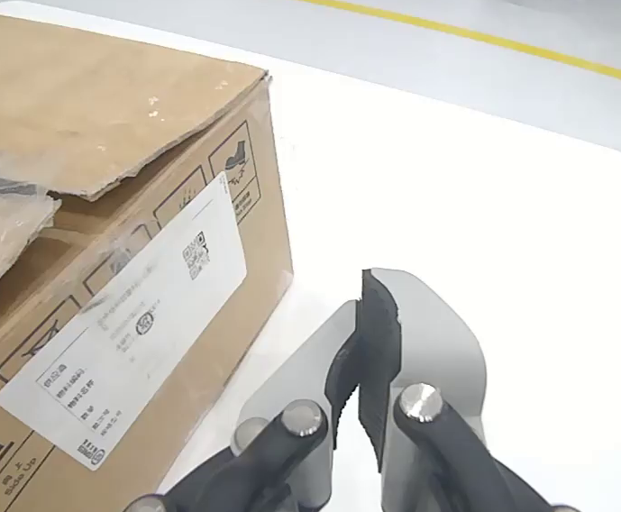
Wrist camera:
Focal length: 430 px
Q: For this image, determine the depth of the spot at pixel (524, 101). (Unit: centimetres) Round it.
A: 170 centimetres.
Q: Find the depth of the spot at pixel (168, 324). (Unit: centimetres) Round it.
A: 22 centimetres.
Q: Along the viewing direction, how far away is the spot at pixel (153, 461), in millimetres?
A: 240 millimetres.
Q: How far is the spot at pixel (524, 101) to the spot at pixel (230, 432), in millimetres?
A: 1846 millimetres.
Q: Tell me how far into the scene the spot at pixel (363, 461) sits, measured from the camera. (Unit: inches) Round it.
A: 10 inches.
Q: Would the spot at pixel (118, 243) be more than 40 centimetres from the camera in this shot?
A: Nope.
